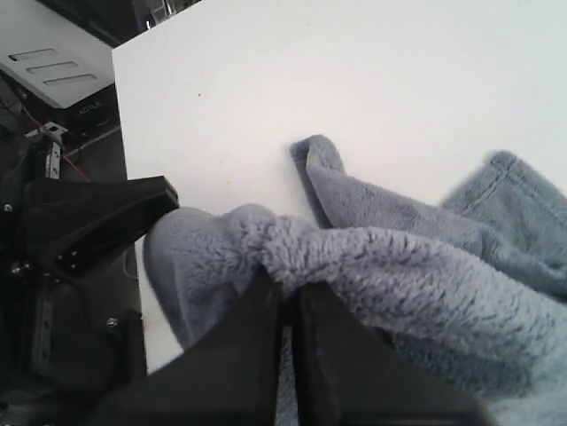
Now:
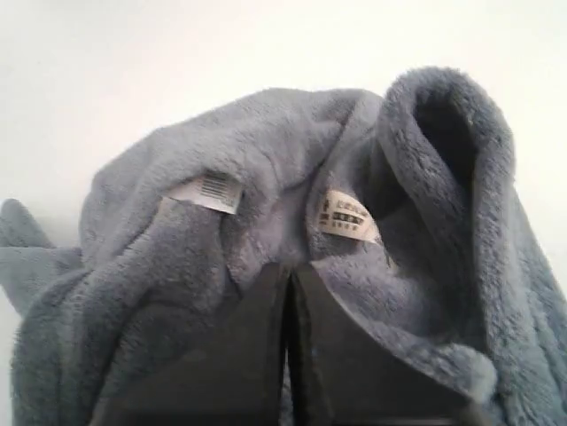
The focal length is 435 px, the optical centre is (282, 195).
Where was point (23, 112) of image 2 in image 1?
[316, 67]
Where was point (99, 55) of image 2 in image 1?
[391, 42]
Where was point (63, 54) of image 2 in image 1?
[357, 30]
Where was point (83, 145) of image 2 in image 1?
[367, 112]
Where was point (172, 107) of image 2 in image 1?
[452, 107]
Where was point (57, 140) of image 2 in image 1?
[344, 100]
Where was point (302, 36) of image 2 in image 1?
out of view
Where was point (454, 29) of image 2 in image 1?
out of view
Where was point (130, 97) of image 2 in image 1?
[415, 86]
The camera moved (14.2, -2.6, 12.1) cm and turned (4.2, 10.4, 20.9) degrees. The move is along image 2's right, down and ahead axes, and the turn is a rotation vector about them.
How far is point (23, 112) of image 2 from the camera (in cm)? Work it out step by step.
In image 1: (316, 67)
Lens distortion: small
Corrected for the turn = (316, 67) rotated by (-4.2, -10.4, -20.9) degrees = (197, 110)
Disparity in x = 197 - 23 = 174 px
Pixels from centre = 197 - 282 = -85 px
Depth = (focal length × move right - pixels from centre × move ahead) / disparity = (435 × 14.2 - (-85) × 12.1) / 174 = (6177 - (-1028.5)) / 174 = 7205.5 / 174 = 41.4 cm
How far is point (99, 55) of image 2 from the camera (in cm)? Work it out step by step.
In image 1: (391, 42)
Lens distortion: small
Corrected for the turn = (391, 42) rotated by (-4.2, -10.4, -20.9) degrees = (257, 65)
Disparity in x = 257 - 99 = 158 px
Pixels from centre = 257 - 282 = -25 px
Depth = (focal length × move right - pixels from centre × move ahead) / disparity = (435 × 14.2 - (-25) × 12.1) / 158 = (6177 - (-302.5)) / 158 = 6479.5 / 158 = 41.0 cm
